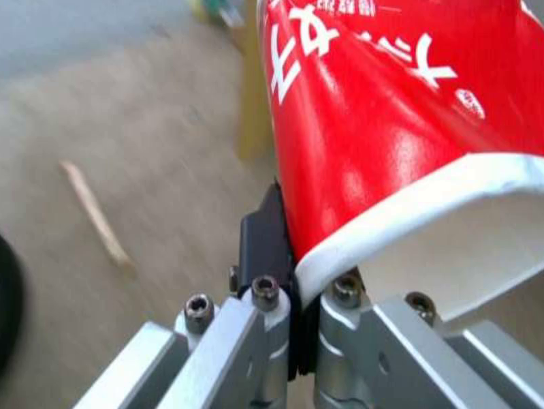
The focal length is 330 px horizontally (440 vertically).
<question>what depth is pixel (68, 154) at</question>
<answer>26.1 inches, roughly.</answer>
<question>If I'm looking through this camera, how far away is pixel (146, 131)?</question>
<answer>I'd say 29.3 inches.</answer>
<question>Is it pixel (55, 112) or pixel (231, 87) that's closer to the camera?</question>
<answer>Pixel (55, 112) is closer to the camera.</answer>
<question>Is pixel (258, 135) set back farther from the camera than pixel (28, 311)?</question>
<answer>yep</answer>
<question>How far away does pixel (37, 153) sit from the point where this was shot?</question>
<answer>Depth: 25.7 inches.</answer>
